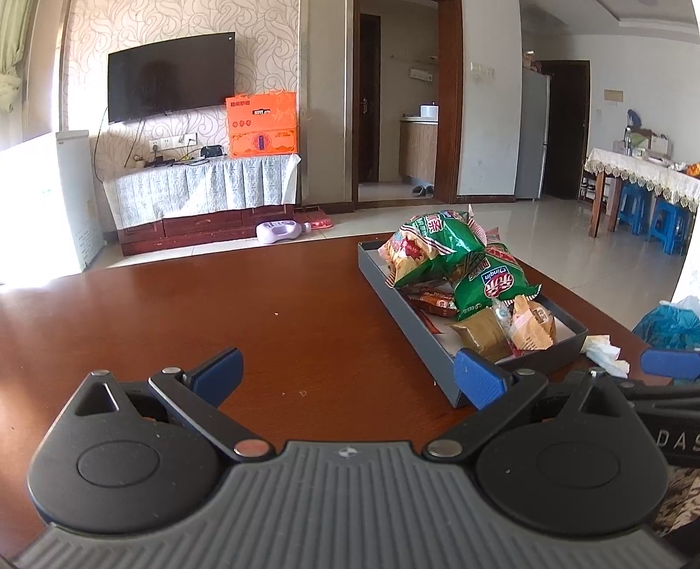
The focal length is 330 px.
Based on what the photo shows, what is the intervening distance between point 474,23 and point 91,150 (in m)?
3.408

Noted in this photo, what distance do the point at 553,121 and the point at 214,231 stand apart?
4472 millimetres

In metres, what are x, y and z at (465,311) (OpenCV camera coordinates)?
(0.159, 0.049, 0.419)

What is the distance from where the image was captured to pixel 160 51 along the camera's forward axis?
1535 millimetres

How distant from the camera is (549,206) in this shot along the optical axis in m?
3.170

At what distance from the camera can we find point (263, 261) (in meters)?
0.564

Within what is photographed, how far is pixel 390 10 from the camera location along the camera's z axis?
2.901 metres

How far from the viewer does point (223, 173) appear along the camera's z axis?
1.783 metres

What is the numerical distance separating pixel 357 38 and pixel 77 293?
2496 mm

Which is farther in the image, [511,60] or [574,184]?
[574,184]

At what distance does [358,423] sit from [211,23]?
254.5 centimetres

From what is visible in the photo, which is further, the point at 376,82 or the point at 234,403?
the point at 376,82

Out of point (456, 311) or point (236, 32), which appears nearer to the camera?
point (456, 311)

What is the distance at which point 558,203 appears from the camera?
3.418 metres

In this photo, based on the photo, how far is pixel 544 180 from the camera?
3867 mm

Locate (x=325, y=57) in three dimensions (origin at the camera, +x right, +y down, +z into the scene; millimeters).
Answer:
(-168, -1604, 2015)

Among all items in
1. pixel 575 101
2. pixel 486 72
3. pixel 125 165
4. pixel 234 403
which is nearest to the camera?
pixel 234 403

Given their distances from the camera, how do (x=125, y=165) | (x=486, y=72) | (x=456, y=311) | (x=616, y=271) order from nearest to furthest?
(x=456, y=311), (x=616, y=271), (x=125, y=165), (x=486, y=72)

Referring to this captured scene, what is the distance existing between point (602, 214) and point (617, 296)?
6.979ft

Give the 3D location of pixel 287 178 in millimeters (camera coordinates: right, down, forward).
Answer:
(-373, -595, 1930)

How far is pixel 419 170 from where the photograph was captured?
3.437m

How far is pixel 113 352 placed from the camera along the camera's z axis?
0.318m

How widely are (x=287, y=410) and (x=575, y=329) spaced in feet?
1.237
